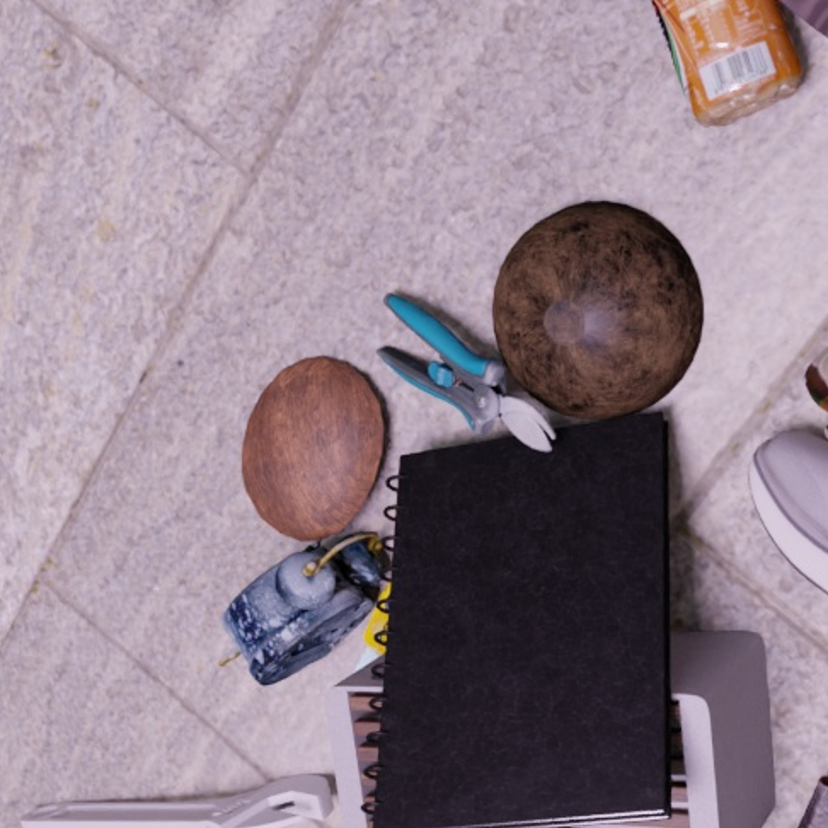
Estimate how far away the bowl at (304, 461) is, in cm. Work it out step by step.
Endpoints: (310, 356), (310, 542)
True size ≈ 11.3 cm
Apparent size = 542 − 356 = 186 px
Focal length ≈ 1560 px
Depth = focal length × true size / apparent size = 1560 × 11.3 / 186 = 94.8 cm
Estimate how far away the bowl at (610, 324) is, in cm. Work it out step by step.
Endpoints: (594, 201), (594, 421)
True size ≈ 12.1 cm
Apparent size = 421 − 201 = 220 px
Depth = focal length × true size / apparent size = 1560 × 12.1 / 220 = 85.8 cm
